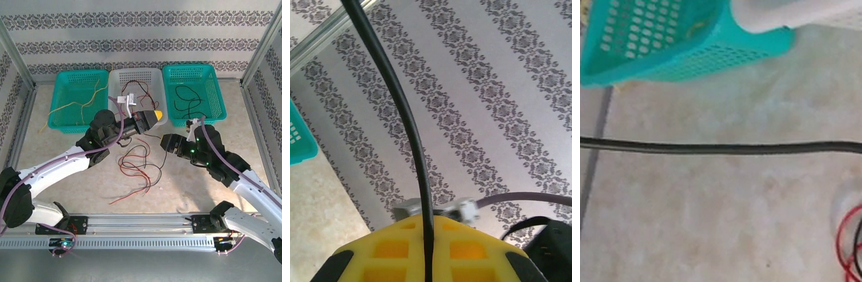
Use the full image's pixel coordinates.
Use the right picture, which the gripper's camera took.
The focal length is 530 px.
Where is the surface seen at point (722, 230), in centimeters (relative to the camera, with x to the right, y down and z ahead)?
(0.2, 8.3, 49.6)

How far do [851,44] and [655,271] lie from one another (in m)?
0.317

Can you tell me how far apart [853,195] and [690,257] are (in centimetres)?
20.7

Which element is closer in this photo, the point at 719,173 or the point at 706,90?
the point at 719,173

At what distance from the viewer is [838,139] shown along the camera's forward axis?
0.405 meters

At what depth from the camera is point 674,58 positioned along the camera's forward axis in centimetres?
43.0

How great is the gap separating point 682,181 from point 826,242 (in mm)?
220

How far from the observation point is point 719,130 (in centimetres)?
53.9

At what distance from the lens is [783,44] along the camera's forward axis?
0.468m

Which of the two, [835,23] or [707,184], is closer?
[835,23]

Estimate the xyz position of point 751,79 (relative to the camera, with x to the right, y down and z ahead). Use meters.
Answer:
(0.031, -0.060, 0.516)

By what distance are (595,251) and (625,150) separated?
13.3 centimetres

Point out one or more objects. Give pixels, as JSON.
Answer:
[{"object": "black cable", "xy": [707, 146]}]

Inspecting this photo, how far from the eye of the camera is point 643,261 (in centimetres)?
59.6

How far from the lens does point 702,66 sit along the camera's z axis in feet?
1.690

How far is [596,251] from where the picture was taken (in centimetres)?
69.1

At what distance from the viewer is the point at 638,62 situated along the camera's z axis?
47.7 centimetres
